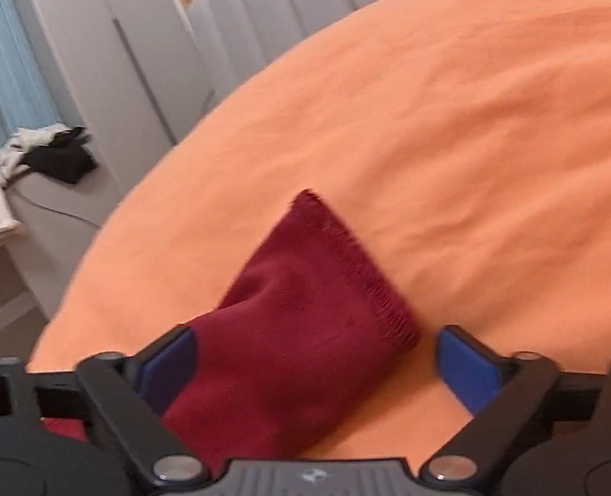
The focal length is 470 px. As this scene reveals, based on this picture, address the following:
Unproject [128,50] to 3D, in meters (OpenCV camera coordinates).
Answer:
(-0.673, -0.733, 1.556)

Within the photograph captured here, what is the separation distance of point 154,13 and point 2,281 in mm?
1320

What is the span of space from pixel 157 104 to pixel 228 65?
60.1cm

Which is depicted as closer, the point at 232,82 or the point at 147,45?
the point at 232,82

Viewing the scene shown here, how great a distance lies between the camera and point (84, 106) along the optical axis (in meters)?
1.48

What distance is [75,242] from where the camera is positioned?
1472 mm

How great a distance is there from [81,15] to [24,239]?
2.801 feet

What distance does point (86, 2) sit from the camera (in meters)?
1.46

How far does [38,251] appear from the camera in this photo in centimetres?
141.0

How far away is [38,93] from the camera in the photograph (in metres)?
1.74

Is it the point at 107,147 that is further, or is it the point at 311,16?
the point at 107,147

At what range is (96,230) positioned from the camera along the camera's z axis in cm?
150.7

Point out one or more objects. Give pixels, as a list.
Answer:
- red sleeve [310, 318]

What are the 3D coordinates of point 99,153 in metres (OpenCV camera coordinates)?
(-0.731, -0.326, 1.515)

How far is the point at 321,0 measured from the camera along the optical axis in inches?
30.87

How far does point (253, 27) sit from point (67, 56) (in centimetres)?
90.1

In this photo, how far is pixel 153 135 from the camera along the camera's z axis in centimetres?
161.4
